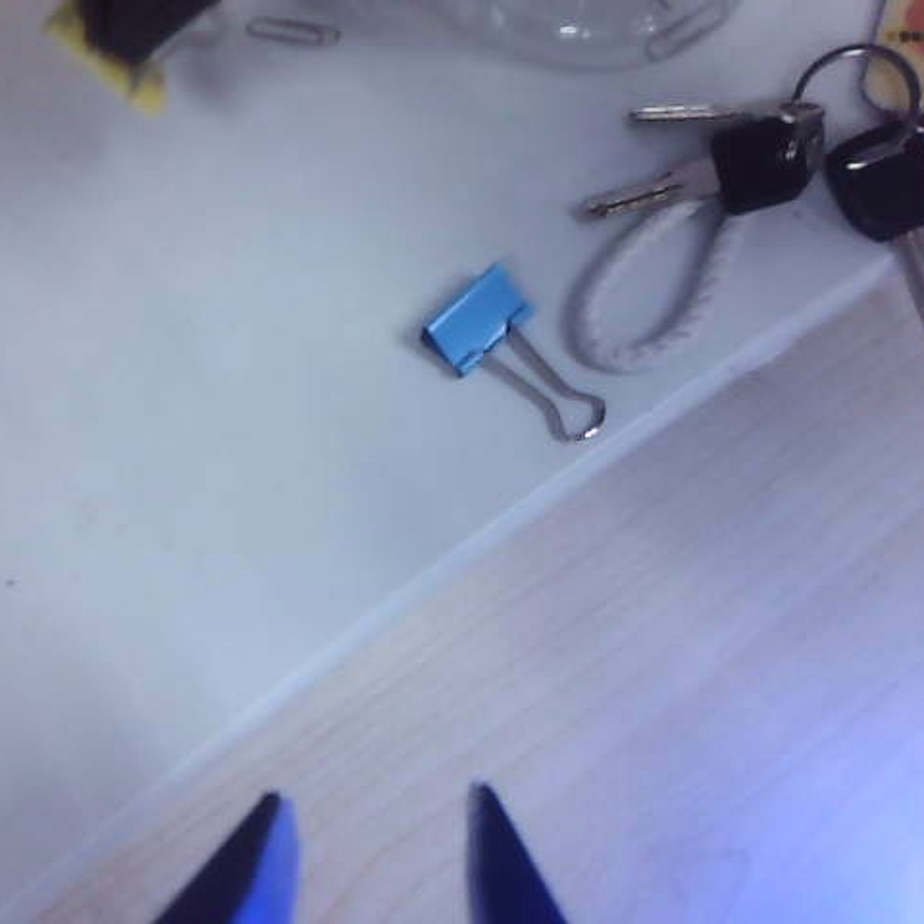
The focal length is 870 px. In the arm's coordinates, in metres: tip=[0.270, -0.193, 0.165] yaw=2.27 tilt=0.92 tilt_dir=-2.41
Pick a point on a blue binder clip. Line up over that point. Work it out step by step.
Blue binder clip: pixel (480, 326)
Where the gripper would land: (452, 837)
Offset right in the image ≈ 0.007 m
Offset up in the image ≈ 0.113 m
Image right, in the arm's axes = (cos(yaw), sin(yaw)) = (cos(2.27), sin(2.27)) = (-0.644, 0.765)
Image up, in the arm's axes = (-sin(yaw), cos(yaw)) = (-0.765, -0.644)
Move = offset right * image right + offset up * image up = 0.007 * (-0.644, 0.765) + 0.113 * (-0.765, -0.644) = (-0.091, -0.067) m
New position = tip + move = (0.270, -0.193) + (-0.091, -0.067) = (0.179, -0.260) m
Length of the move = sqrt((-0.091)^2 + (-0.067)^2) = 0.113 m
Lined up to begin with (within 0.02 m)? 0.113 >= 0.02, so no
